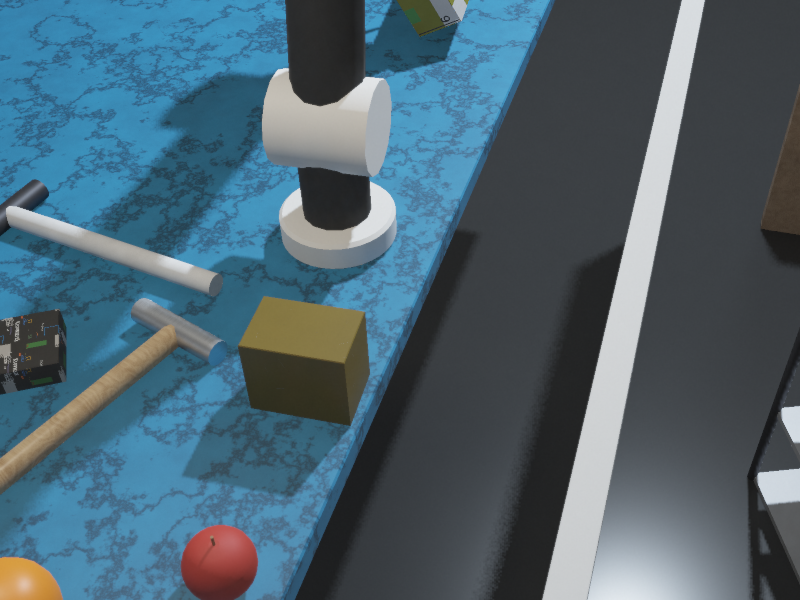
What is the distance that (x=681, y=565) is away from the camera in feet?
5.428

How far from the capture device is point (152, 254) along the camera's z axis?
1.038 metres

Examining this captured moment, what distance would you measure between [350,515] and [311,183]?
2.964ft

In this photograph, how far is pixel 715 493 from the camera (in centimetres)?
175.9

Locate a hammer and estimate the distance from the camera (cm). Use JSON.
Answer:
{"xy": [99, 243], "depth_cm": 105.7}

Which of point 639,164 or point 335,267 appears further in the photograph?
point 639,164

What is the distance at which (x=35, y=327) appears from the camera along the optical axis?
957 millimetres

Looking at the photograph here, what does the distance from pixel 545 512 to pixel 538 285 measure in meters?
0.609

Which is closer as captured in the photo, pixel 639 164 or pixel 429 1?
pixel 429 1

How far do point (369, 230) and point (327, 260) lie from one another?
5.6 cm

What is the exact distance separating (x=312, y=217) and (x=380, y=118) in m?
0.135

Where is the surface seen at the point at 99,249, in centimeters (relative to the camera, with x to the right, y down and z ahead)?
(-32.9, -5.5, 105.6)

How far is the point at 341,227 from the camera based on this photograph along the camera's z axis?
103.9 centimetres

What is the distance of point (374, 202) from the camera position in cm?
107.6

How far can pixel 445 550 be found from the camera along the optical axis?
66.58 inches

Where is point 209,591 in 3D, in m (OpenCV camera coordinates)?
(-0.144, 0.221, 0.730)

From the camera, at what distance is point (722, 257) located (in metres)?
2.231

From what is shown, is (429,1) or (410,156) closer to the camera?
(410,156)
